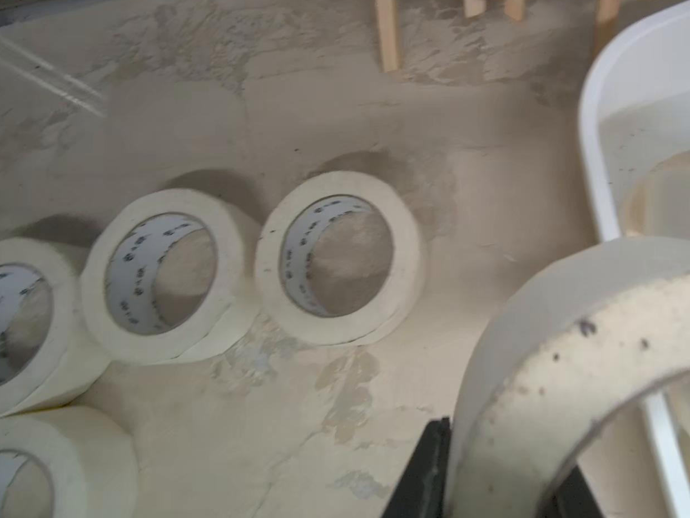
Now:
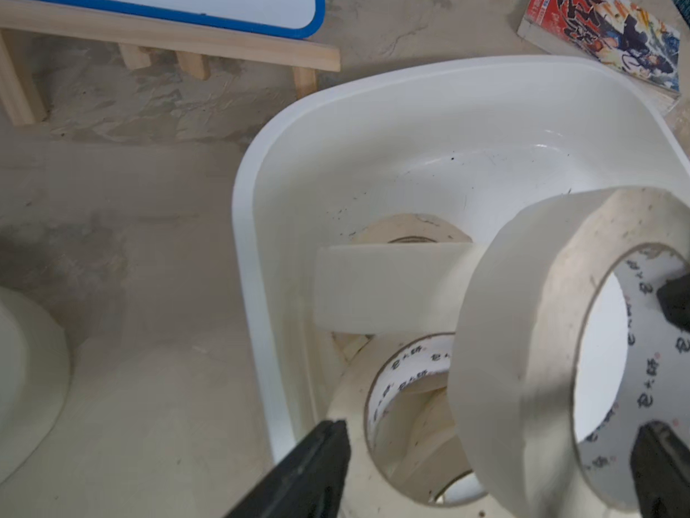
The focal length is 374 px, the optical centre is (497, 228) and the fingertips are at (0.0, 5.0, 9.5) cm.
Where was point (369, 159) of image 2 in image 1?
[654, 93]
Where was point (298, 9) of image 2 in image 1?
out of view
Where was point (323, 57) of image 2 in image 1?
out of view
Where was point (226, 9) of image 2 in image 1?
out of view
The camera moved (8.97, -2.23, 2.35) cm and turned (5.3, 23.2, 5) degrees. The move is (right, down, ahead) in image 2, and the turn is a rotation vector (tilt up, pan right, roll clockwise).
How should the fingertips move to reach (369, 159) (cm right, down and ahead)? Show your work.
Match in image 1: (654, 93)
Lens distortion: small
Without the rotation = (654, 93) rotated by (-5.3, -23.2, -5) degrees = (483, 134)
Parallax in x = 483 - 369 = 114 px
Pixels from centre = 483 - 497 = -14 px
Depth = (focal length · move right - pixels from centre · move ahead) / parallax = (374 · 8.97 - (-14) · 2.35) / 114 = (3354.78 - (-32.9)) / 114 = 3387.68 / 114 = 29.7 cm
Right of the camera ≈ -10.1 cm
Down from the camera ≈ -5.1 cm
Offset = (right, down, depth) - fingertips = (-10.1, -5.1, 29.7) - (0.0, 5.0, 9.5) = (-10.1, -10.1, 20.2) cm
If I closed now, would that point be between the fingertips? no
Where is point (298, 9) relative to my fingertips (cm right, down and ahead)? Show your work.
Match in image 1: out of view, so can't triangulate
Estimated depth ≈ 23.1 cm
Right of the camera ≈ -12.3 cm
Down from the camera ≈ -12.7 cm
Offset = (right, down, depth) - fingertips = (-12.3, -12.7, 23.1) - (0.0, 5.0, 9.5) = (-12.3, -17.7, 13.6) cm
If I closed now, would that point be between the fingertips? no
